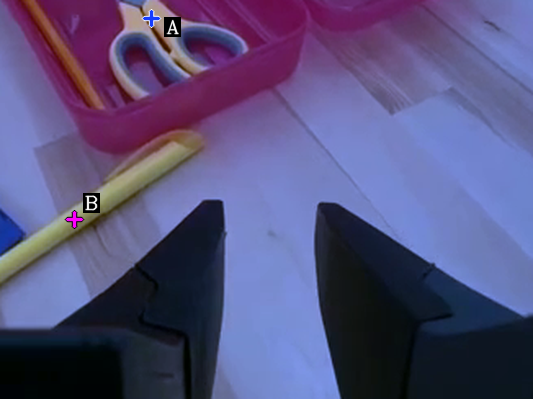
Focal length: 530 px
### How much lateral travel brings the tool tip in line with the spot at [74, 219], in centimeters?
7.5 cm left

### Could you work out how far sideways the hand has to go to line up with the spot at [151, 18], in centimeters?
5.0 cm left

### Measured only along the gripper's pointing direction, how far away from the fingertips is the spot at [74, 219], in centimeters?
11.7 cm

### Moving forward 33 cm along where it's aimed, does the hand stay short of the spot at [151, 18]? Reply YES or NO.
NO

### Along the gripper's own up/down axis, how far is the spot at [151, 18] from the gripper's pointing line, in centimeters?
0.7 cm up

